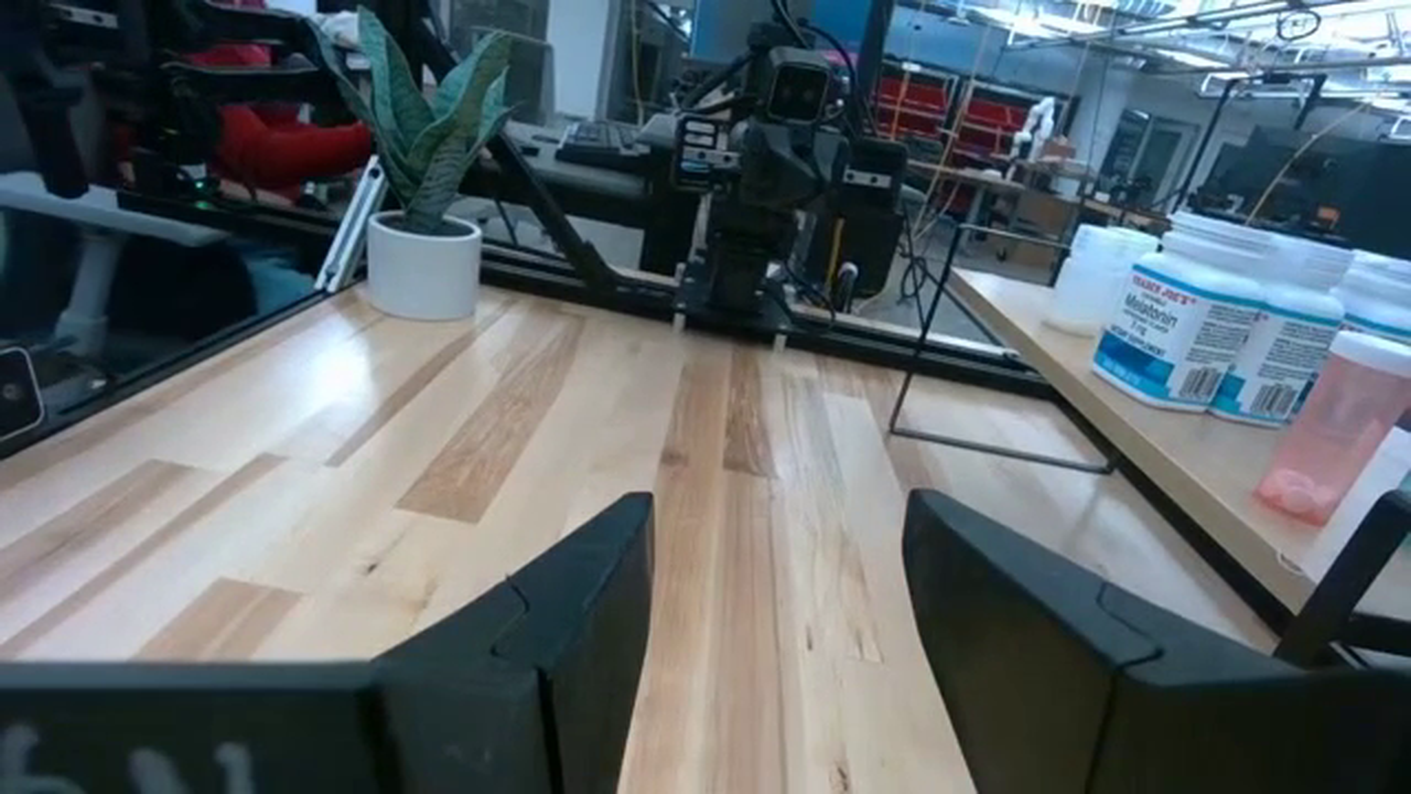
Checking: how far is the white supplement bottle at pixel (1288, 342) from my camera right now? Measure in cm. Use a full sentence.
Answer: The image puts the white supplement bottle at pixel (1288, 342) at a depth of 33 cm.
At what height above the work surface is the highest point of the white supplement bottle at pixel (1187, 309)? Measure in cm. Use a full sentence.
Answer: Measured up from the work surface, the highest point of the white supplement bottle at pixel (1187, 309) is at 22 cm.
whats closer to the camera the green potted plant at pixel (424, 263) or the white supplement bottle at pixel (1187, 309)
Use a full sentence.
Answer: Checking the green potted plant at pixel (424, 263) against the white supplement bottle at pixel (1187, 309), the one with less depth is the white supplement bottle.
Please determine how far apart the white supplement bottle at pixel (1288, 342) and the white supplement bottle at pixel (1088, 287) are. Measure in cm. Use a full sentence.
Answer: The segment joining the white supplement bottle at pixel (1288, 342) and the white supplement bottle at pixel (1088, 287) has a length of 13 cm.
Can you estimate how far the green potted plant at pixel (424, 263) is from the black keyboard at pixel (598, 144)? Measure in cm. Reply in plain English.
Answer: Straight-line distance, the black keyboard at pixel (598, 144) to the green potted plant at pixel (424, 263): 91 cm.
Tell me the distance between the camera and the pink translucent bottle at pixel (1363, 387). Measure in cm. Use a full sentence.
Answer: The pink translucent bottle at pixel (1363, 387) lies at roughly 24 cm from the camera.
